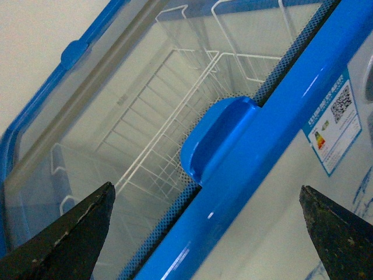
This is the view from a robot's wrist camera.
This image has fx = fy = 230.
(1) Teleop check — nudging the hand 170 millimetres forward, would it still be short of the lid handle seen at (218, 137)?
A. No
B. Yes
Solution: A.
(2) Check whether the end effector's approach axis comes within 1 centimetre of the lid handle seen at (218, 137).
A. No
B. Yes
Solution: A.
